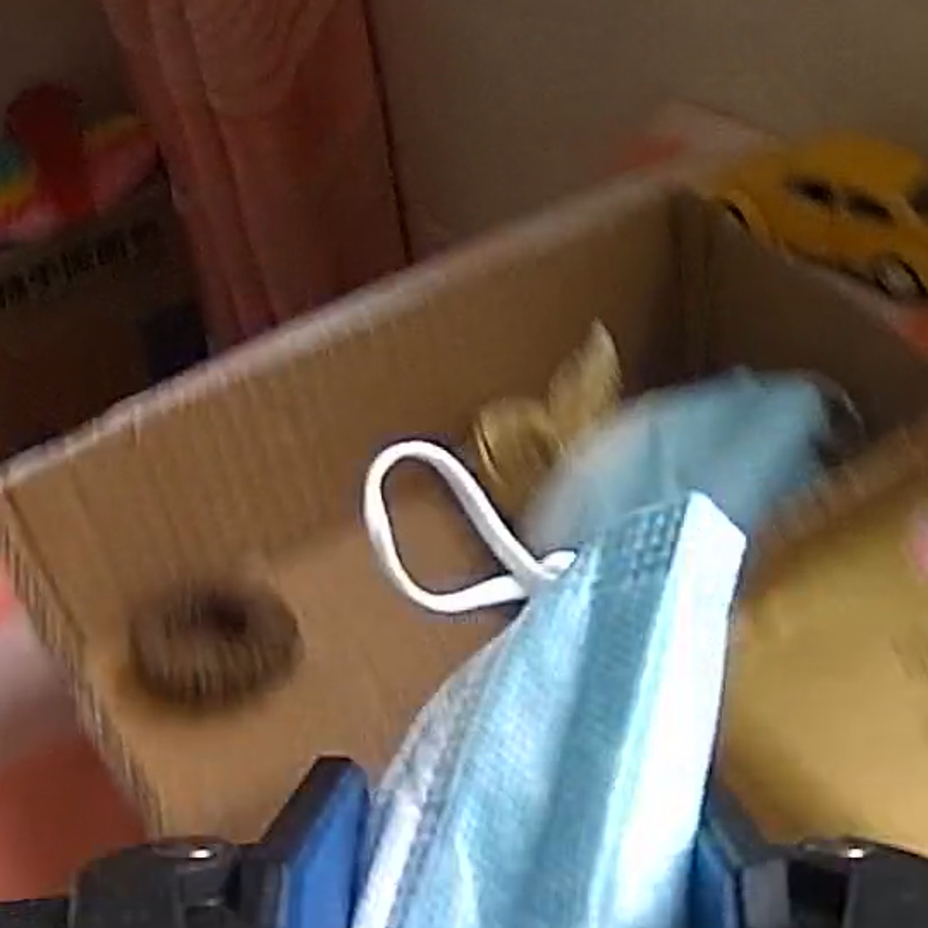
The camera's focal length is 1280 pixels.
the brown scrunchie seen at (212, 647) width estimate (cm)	4.7
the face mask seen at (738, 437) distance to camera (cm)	33.9
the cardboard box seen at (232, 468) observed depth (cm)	35.2
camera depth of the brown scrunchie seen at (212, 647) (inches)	13.3
